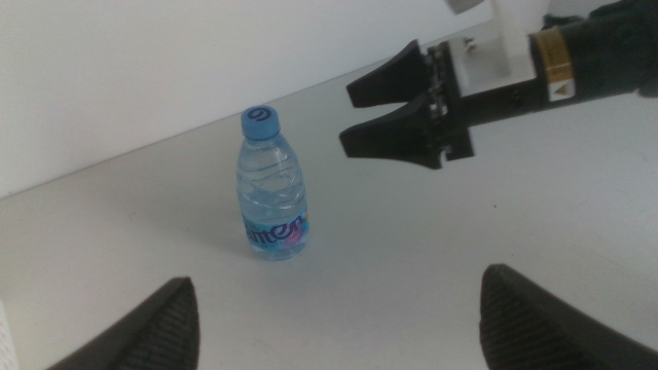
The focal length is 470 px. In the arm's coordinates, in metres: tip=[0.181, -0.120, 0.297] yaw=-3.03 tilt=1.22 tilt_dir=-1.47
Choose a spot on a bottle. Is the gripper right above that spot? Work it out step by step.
Bottle: pixel (275, 185)
Where the gripper would land: below the picture
Gap right in the picture ≈ -0.051 m
Gap up in the picture ≈ 0.242 m
Picture right, in the arm's axes = (cos(yaw), sin(yaw)) = (cos(-3.03), sin(-3.03)) = (-0.994, -0.111)
Picture up, in the arm's axes = (-sin(yaw), cos(yaw)) = (0.111, -0.994)
Move = gap right * picture right + gap up * picture up = -0.051 * (-0.994, -0.111) + 0.242 * (0.111, -0.994) = (0.078, -0.235) m
Target = tip + move = (0.181, -0.120) + (0.078, -0.235) = (0.259, -0.355) m
Length of the move = sqrt(0.078^2 + (-0.235)^2) = 0.248 m
Lined up (within 0.02 m)? 0.248 >= 0.02, so no
